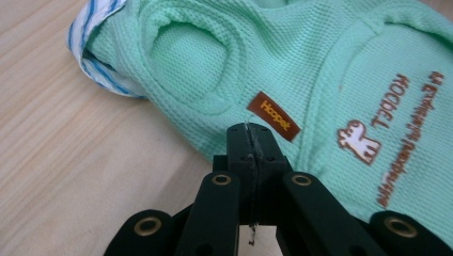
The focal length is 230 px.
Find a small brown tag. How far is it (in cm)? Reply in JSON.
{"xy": [263, 106], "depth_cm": 11.6}
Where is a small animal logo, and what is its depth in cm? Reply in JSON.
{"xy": [354, 141], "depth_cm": 11.7}
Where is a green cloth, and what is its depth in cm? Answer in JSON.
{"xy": [348, 59], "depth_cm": 14.1}
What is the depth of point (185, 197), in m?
0.119
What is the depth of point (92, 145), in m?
0.127
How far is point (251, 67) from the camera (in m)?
0.125
